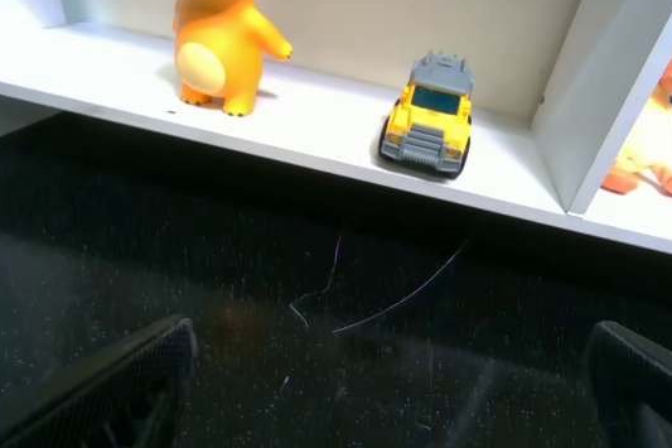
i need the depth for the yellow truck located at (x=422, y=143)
Maybe 275mm.

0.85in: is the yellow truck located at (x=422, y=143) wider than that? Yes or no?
Yes

